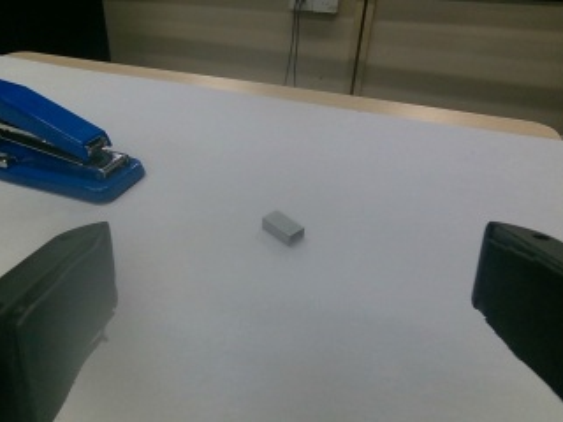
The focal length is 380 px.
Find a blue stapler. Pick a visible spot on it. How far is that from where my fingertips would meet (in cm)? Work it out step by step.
Where the fingertips would meet: pixel (288, 232), depth ≈ 11.2 cm
Blue stapler: pixel (44, 152), depth ≈ 26.9 cm
Ahead = object depth − fingertip depth = 26.9 − 11.2 = 15.7 cm
Right of the fingertips ≈ -15.9 cm
Down from the fingertips ≈ -4.8 cm
Total distance = √(ahead² + right² + down²) = √(15.7² + (-15.9)² + (-4.8)²) = 22.9 cm
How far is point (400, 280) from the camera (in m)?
0.20
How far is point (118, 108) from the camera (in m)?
0.39
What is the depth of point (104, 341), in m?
0.17
